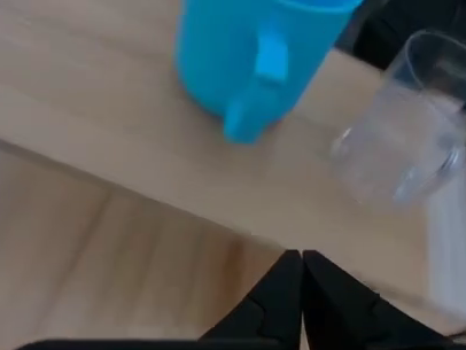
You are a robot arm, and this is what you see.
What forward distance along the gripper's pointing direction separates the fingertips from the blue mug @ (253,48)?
9 cm
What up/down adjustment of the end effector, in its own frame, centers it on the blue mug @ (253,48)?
Up by 7 cm
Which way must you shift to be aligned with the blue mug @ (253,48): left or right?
Left
